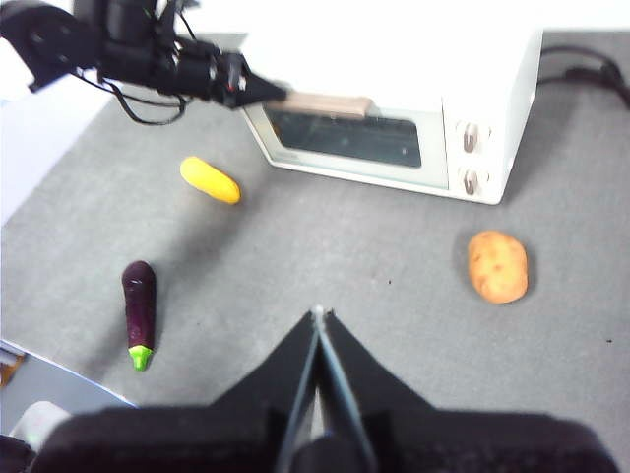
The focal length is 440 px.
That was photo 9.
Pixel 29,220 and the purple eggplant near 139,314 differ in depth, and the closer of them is the purple eggplant near 139,314.
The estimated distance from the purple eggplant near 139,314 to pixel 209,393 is 15.5 centimeters.
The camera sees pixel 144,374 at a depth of 60.1 centimeters.
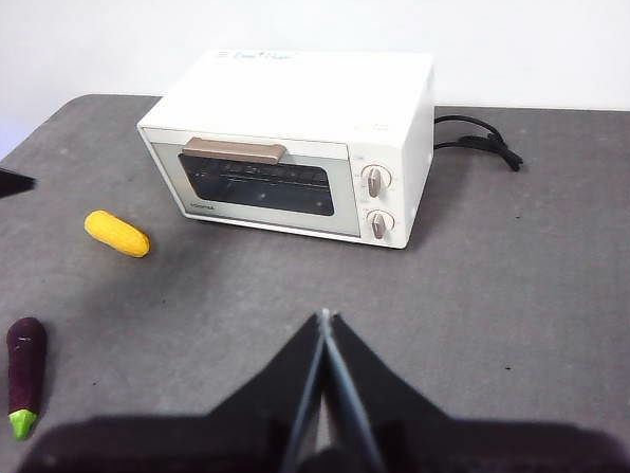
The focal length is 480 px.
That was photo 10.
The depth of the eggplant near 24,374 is 59.8 centimeters.
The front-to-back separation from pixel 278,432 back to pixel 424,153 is 60.9 centimeters.
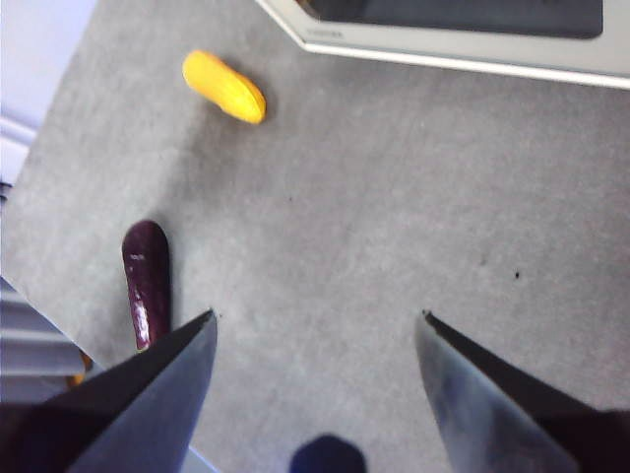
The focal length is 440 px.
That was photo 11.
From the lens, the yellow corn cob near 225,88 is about 46.0 centimeters away.
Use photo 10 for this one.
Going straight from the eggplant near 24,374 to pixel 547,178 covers 77.2 centimeters.
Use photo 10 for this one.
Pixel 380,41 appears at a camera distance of 85.6 centimeters.
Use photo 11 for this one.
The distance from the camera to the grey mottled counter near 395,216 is 36.7 centimeters.
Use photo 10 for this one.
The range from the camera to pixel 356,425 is 8.4 centimeters.
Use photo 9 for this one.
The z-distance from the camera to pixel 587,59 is 69.9 centimeters.
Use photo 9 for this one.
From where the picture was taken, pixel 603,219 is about 55.2 centimeters away.
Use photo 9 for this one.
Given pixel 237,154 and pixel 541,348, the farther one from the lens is pixel 237,154.
